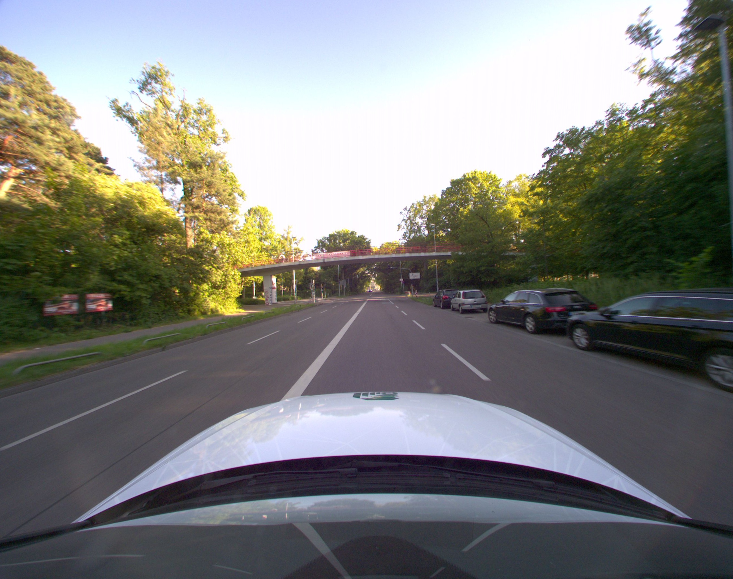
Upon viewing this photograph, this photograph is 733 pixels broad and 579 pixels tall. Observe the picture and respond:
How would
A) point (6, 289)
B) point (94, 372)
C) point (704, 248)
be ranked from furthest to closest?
point (6, 289) → point (704, 248) → point (94, 372)

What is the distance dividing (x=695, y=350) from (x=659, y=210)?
10987 millimetres

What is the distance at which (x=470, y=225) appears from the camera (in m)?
25.5

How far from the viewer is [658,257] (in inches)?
440

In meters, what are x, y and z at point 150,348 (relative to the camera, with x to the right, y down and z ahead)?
(-7.19, 1.95, 8.92)

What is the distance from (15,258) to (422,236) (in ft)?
225

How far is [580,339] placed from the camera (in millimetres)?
6902

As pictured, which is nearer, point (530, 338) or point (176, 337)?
point (530, 338)

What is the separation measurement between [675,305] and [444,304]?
16.0m

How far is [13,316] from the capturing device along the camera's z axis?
9.84 meters

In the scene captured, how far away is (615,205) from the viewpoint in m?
12.3

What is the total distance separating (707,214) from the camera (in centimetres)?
926

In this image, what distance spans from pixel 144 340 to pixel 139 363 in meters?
2.94

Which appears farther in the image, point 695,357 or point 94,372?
point 94,372

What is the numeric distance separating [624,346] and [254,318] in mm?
16908

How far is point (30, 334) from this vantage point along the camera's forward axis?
10080 mm

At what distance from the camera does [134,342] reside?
9.37 m

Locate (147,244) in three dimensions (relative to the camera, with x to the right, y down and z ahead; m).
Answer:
(-12.26, -2.34, 15.01)

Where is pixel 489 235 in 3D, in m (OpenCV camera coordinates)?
(11.77, -5.11, 27.28)

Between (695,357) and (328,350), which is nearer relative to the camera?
(695,357)

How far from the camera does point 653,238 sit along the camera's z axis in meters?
11.7

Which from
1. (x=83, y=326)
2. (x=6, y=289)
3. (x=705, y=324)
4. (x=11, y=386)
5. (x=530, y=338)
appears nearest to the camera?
(x=705, y=324)

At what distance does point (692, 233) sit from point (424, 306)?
17094 millimetres
